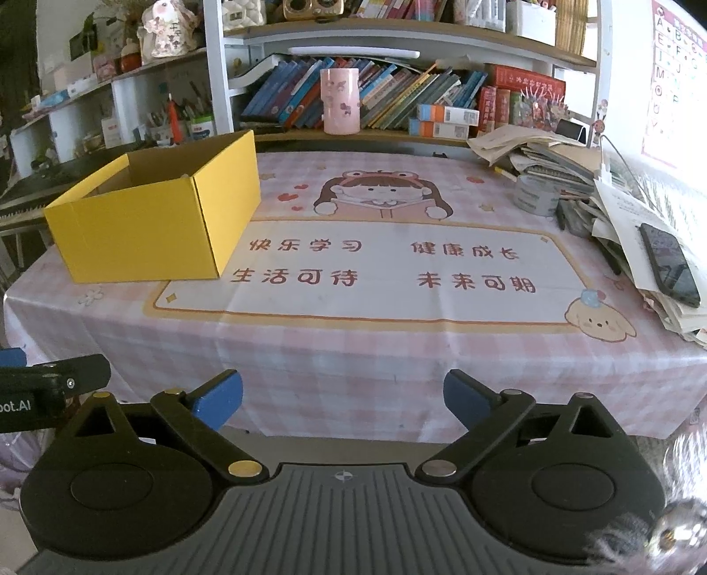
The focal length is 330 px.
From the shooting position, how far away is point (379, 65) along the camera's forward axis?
0.655 meters

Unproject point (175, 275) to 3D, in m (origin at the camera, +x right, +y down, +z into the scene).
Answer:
(-0.184, -0.020, 0.335)

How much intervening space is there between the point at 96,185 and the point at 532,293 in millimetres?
587

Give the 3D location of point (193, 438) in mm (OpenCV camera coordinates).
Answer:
(-33, 33, 64)

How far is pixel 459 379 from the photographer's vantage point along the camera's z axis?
0.117m

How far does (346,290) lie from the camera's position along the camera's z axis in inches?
12.64

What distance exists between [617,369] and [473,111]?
64.6 centimetres

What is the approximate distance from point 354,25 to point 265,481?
800mm

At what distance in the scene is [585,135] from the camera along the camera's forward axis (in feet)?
1.829

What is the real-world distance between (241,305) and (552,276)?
0.347 meters

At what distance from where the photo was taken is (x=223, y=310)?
301mm

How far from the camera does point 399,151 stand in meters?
0.755

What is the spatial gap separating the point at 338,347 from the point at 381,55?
0.712 meters

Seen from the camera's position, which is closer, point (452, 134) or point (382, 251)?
point (382, 251)

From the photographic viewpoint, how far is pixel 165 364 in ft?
1.035

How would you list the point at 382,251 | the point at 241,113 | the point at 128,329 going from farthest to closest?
the point at 241,113 > the point at 382,251 > the point at 128,329

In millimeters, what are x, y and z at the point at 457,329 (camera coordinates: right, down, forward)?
(102, 31, 276)

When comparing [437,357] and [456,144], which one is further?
[456,144]

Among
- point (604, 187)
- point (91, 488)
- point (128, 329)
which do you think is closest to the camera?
point (91, 488)

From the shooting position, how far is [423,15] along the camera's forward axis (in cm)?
52.8

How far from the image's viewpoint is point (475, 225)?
16.81 inches

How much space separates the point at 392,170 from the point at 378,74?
11.40 inches

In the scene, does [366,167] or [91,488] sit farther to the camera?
[366,167]
